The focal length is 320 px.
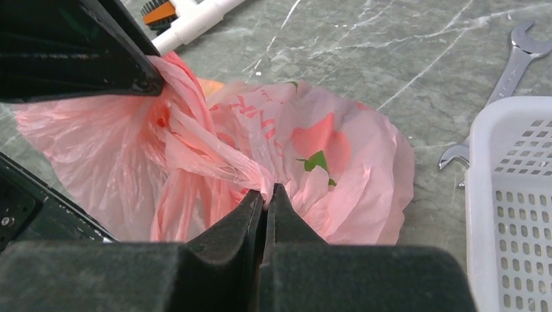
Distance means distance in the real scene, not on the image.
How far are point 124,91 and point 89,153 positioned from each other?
0.215 feet

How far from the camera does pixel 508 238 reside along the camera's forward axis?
0.294 m

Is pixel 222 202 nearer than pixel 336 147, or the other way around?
pixel 222 202

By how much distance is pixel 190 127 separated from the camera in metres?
0.160

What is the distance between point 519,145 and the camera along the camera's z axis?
267 millimetres

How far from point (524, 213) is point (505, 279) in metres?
0.066

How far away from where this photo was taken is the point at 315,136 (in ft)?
0.744

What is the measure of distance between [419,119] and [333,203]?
0.740 feet

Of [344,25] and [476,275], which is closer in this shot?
[476,275]

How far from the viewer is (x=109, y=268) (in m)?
0.032

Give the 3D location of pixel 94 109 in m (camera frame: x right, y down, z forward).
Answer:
(-0.106, -0.027, 0.188)

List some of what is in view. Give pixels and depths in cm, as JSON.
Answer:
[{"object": "orange-and-black brush", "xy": [156, 9], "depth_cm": 47.1}]

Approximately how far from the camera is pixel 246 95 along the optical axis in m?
0.222

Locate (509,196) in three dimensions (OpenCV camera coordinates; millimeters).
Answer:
(228, 40, 306)

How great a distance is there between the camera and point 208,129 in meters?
0.165

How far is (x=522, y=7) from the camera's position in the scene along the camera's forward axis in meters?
0.378

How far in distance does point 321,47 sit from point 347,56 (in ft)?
0.119

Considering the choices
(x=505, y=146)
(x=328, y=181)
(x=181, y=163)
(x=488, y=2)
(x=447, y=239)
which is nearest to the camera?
(x=181, y=163)
